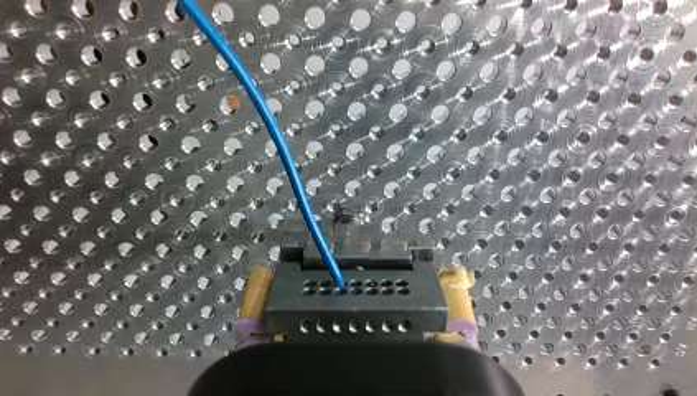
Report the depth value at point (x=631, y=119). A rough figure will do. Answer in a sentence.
The scene depth at point (x=631, y=119) is 238 millimetres.

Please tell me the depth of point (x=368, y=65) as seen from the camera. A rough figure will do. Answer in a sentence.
In camera coordinates, point (x=368, y=65) has a depth of 227 millimetres.

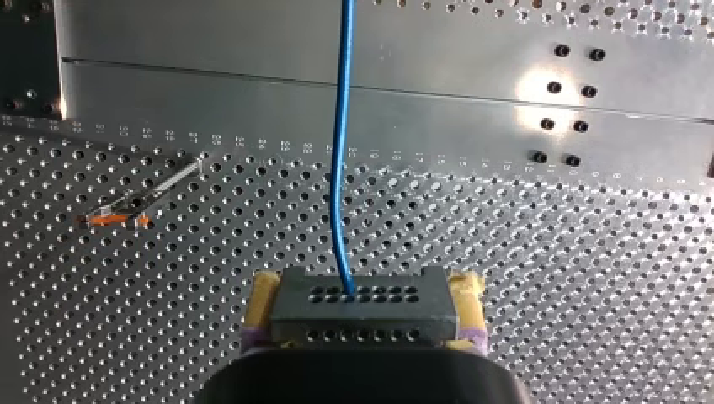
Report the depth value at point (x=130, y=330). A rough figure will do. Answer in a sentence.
The scene depth at point (x=130, y=330) is 500 millimetres.

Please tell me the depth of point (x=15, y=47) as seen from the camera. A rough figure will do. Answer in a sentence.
In camera coordinates, point (x=15, y=47) has a depth of 415 millimetres.

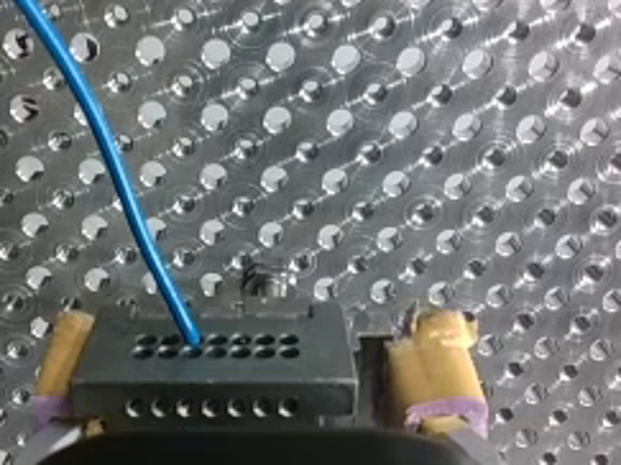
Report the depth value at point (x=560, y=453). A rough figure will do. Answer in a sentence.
The scene depth at point (x=560, y=453) is 303 millimetres.

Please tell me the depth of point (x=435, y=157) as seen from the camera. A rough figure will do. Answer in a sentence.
In camera coordinates, point (x=435, y=157) has a depth of 251 millimetres.

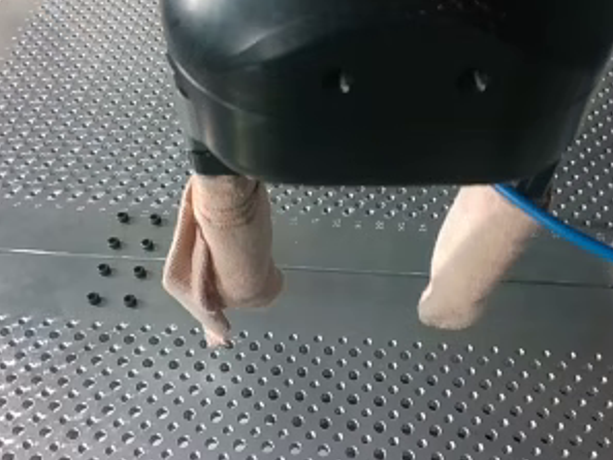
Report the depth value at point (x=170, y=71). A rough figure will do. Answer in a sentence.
The scene depth at point (x=170, y=71) is 729 millimetres.

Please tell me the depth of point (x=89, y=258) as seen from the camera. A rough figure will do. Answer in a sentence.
In camera coordinates, point (x=89, y=258) has a depth of 554 millimetres.

